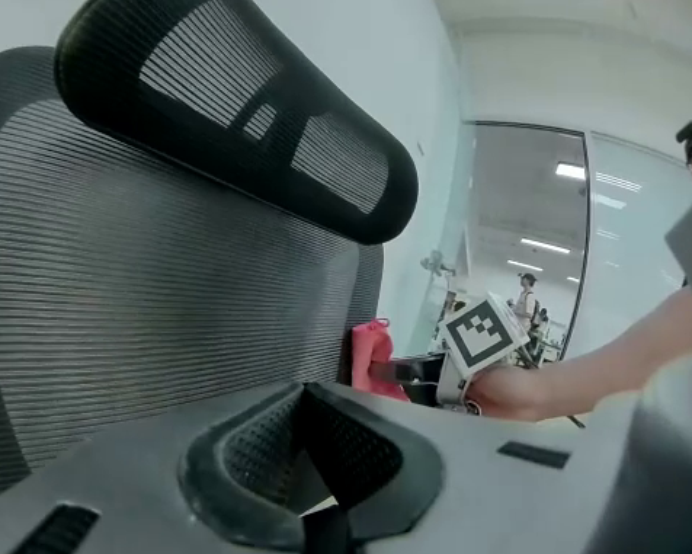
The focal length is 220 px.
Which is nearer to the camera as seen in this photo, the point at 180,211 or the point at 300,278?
the point at 180,211

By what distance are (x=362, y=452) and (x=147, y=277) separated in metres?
0.166

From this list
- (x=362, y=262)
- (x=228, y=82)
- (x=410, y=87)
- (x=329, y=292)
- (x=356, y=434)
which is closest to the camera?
(x=356, y=434)

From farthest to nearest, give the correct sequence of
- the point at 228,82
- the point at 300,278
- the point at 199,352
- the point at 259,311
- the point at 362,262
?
the point at 362,262, the point at 300,278, the point at 259,311, the point at 199,352, the point at 228,82

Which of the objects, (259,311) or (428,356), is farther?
(428,356)

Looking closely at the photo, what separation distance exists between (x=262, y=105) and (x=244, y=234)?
0.369ft

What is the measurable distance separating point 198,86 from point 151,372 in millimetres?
203

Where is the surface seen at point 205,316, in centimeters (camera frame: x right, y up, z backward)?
(-11.2, -3.3, -15.3)

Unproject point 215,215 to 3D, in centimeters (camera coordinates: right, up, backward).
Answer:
(-10.6, 5.2, -15.7)

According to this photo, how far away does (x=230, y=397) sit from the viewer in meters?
0.080

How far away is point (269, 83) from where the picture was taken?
0.137 meters

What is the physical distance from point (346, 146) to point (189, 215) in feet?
0.589

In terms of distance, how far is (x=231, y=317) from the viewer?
0.568 ft

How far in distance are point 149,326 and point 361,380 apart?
0.278 metres

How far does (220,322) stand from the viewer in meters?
0.164

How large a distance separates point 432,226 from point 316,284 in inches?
33.78

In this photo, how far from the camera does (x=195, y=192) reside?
5.52 inches

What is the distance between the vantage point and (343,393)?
0.097m

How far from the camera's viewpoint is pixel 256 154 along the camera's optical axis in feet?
0.503

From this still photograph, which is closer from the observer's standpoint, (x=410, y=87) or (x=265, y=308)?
(x=265, y=308)

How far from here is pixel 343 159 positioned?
22.5cm

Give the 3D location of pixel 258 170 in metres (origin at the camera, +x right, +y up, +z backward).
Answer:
(-0.071, 0.090, -0.162)

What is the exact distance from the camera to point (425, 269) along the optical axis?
2.972ft
